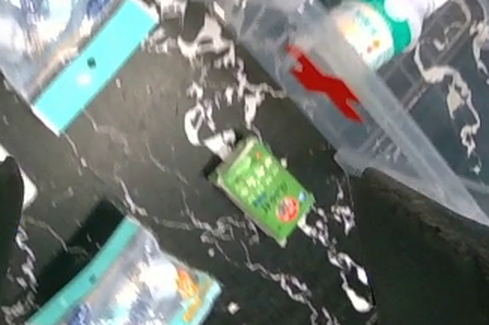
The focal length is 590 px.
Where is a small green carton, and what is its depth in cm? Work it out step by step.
Position in the image: (253, 178)
Endpoints: (245, 211), (286, 169)
Size in pixels = √((286 − 245)² + (211 − 169)²) = 59 px
Actual size ≈ 3.5 cm
Distance from the camera = focal length × actual size / size in pixels = 590 × 3.5 / 59 = 35.0 cm
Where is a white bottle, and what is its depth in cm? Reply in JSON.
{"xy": [379, 20], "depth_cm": 33.1}
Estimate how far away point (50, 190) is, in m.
0.324
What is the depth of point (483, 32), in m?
0.419
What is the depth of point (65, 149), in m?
0.324
